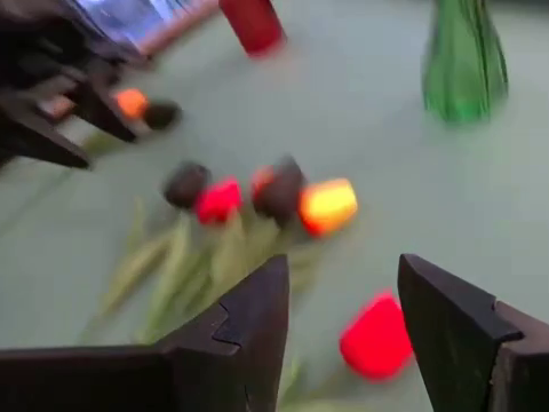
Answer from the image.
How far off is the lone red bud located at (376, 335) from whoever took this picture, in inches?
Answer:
approx. 7.5 inches
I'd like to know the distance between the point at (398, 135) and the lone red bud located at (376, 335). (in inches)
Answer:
approx. 7.0 inches
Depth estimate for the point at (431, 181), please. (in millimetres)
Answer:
approx. 261 millimetres
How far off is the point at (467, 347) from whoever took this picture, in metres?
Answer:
approx. 0.065 metres
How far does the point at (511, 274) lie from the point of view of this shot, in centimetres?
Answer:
approx. 19.8 centimetres
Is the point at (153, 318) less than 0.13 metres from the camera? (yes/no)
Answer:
no
